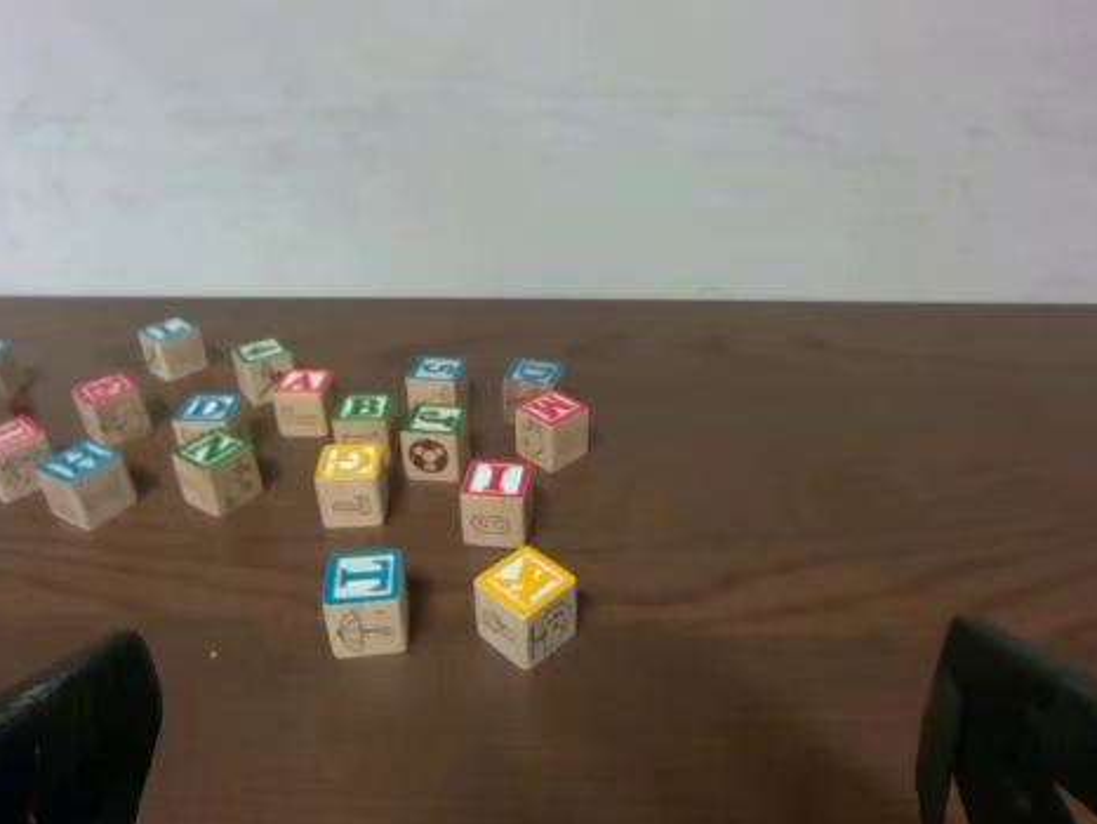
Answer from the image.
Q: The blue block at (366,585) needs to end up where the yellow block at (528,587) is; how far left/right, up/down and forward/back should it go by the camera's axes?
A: right 2.5 inches, then down 0.0 inches, then back 0.1 inches
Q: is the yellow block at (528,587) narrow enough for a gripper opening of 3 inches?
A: yes
